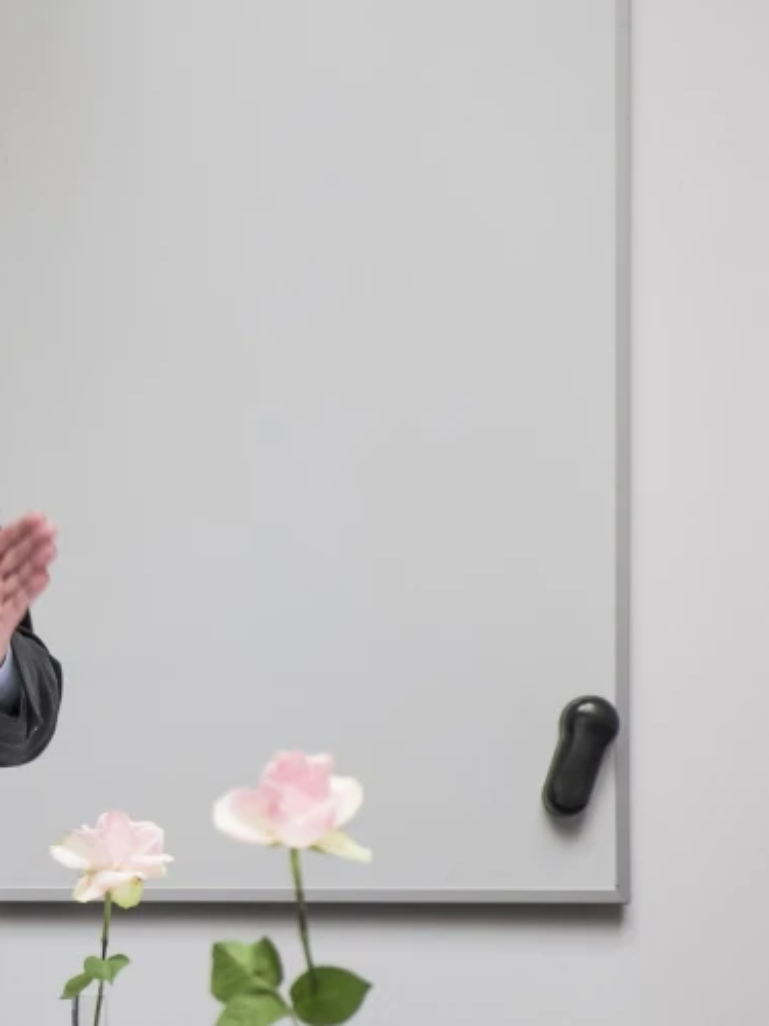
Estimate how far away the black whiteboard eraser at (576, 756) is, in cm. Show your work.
Edge pixels: (596, 695), (566, 818)
Real size ≈ 12.7 cm
Apparent size = √((596 - 566)² + (818 - 695)²) = 127 px
Focal length ≈ 5290 px
Depth = focal length · real size / apparent size = 5290 · 12.7 / 127 = 529.0 cm
